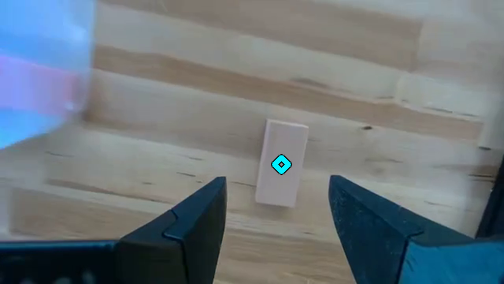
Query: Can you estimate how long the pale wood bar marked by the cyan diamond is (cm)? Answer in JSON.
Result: {"estimate_cm": 6.8}
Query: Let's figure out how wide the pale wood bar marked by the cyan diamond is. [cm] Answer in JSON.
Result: {"estimate_cm": 3.4}
